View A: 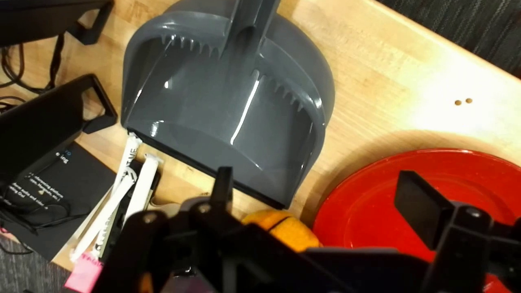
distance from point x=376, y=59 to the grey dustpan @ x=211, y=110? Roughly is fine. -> In the real scene, point x=376, y=59 and the grey dustpan @ x=211, y=110 are separated by 7 in, point to point.
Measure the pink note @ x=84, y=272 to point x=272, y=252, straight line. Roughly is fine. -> The distance separating the pink note @ x=84, y=272 and point x=272, y=252 is roughly 23 in.
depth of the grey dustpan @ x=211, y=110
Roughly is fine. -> In this image, the depth of the grey dustpan @ x=211, y=110 is roughly 14 in.
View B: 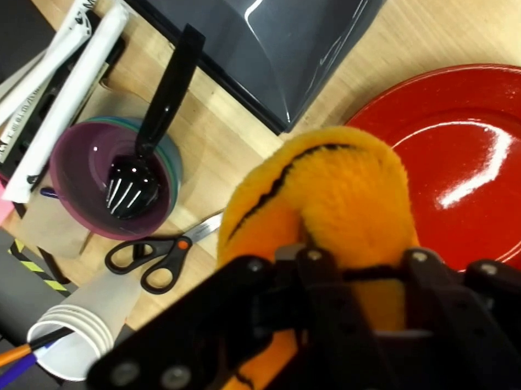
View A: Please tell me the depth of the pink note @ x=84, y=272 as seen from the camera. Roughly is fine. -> The scene depth at the pink note @ x=84, y=272 is 21 in.
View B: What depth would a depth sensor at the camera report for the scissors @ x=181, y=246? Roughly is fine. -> The scissors @ x=181, y=246 sit 18 in from the camera.
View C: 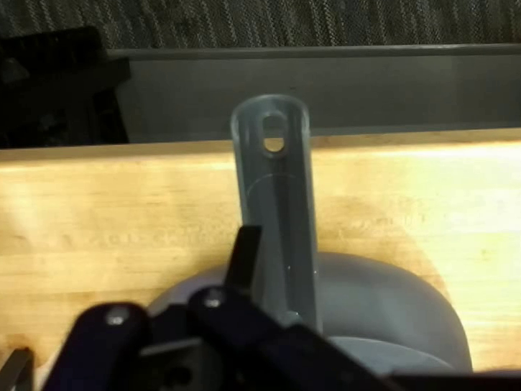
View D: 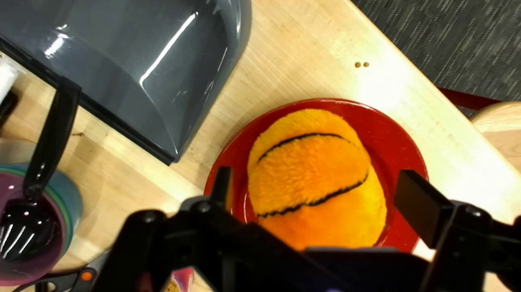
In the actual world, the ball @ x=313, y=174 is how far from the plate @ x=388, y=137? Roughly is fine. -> The ball @ x=313, y=174 and the plate @ x=388, y=137 are 6 in apart.
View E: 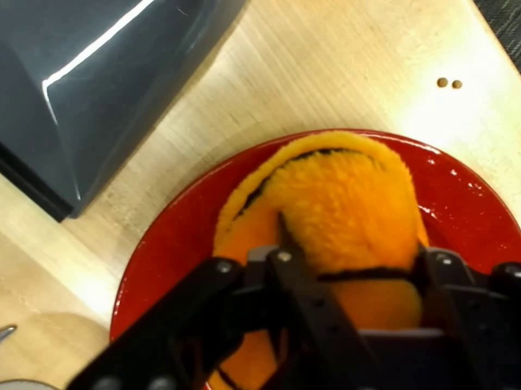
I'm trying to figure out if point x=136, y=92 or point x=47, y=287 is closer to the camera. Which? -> Of point x=136, y=92 and point x=47, y=287, the lower depth value goes to point x=136, y=92.
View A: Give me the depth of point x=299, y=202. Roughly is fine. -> In camera coordinates, point x=299, y=202 has a depth of 15 in.
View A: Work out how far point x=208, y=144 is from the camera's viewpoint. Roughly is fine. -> In camera coordinates, point x=208, y=144 has a depth of 14 in.
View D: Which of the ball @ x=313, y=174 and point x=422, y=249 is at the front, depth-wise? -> In the comparison between the ball @ x=313, y=174 and point x=422, y=249, the closer to the camera is the ball @ x=313, y=174.
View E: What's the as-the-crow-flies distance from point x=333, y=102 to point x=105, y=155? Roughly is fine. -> A straight line from point x=333, y=102 to point x=105, y=155 would be 5 in long.
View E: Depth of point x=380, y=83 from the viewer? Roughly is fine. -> From the lens, point x=380, y=83 is about 9 in away.
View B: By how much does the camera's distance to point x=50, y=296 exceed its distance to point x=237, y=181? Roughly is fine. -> From the camera, point x=50, y=296 is more distant than point x=237, y=181 by 67 in.
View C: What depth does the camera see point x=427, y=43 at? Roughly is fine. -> Point x=427, y=43 sits 47 in from the camera.
